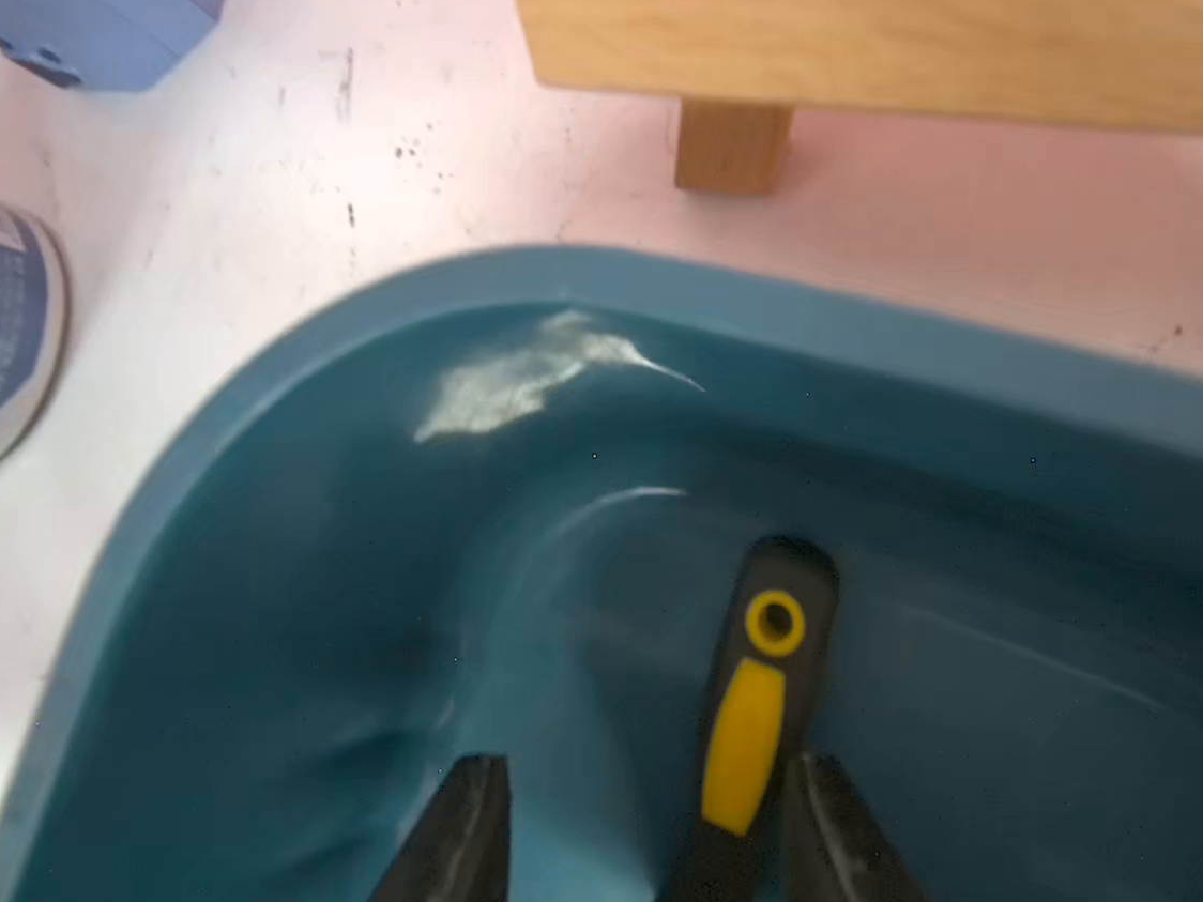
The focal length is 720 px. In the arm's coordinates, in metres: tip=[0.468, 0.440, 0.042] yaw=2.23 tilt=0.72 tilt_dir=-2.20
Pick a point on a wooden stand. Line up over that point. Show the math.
Wooden stand: at (1112, 17)
Where the gripper would land: (690, 775)
Error right in the picture ≈ 0.051 m
Error up in the picture ≈ 0.077 m
Picture right, in the arm's axes = (cos(yaw), sin(yaw)) = (cos(2.23), sin(2.23)) = (-0.612, 0.790)
Picture up, in the arm's axes = (-sin(yaw), cos(yaw)) = (-0.790, -0.612)
Move = error right × picture right + error up × picture up = 0.051 × (-0.612, 0.790) + 0.077 × (-0.790, -0.612) = (-0.092, -0.007) m
Target = tip + move = (0.468, 0.440) + (-0.092, -0.007) = (0.376, 0.433) m
Distance to move = √((-0.092)² + (-0.007)²) = 0.092 m
Already lined up (within 0.02 m)? 0.092 ≥ 0.02, so no
